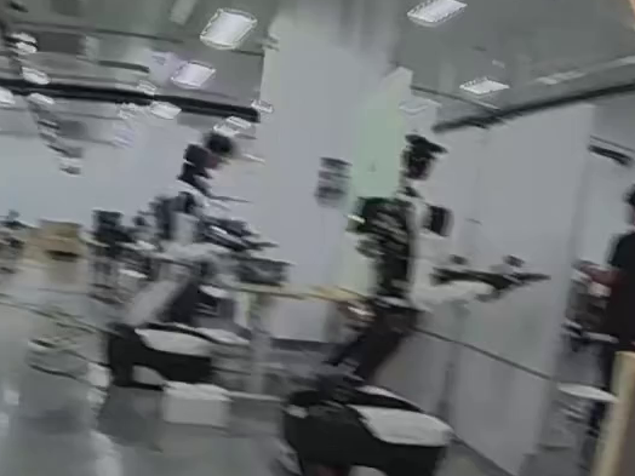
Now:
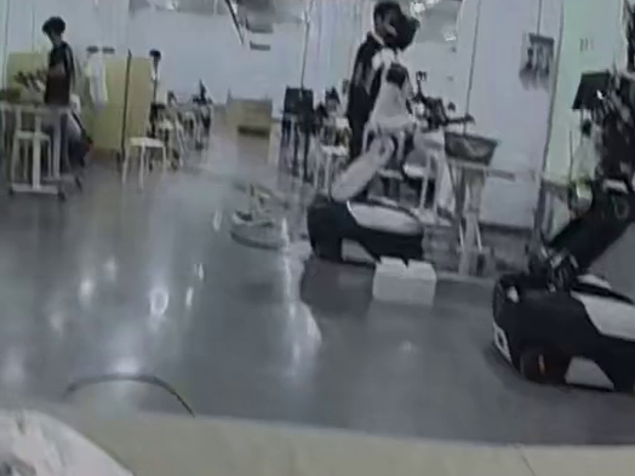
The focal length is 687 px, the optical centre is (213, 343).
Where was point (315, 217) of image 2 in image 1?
[112, 344]
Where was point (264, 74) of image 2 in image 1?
[75, 197]
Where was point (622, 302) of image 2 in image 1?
[405, 409]
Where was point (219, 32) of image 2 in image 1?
[34, 155]
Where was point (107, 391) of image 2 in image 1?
out of view
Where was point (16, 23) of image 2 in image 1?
out of view
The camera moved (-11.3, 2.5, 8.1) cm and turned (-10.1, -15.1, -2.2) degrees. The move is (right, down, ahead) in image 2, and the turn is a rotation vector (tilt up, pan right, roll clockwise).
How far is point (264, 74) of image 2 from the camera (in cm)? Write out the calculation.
Same point in image 1: (75, 197)
Lens distortion: too large to triangulate
Depth by eye ≈ 660.7 cm
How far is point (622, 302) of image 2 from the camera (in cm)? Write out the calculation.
Same point in image 1: (405, 409)
Lens distortion: too large to triangulate
Depth by eye ≈ 255.2 cm
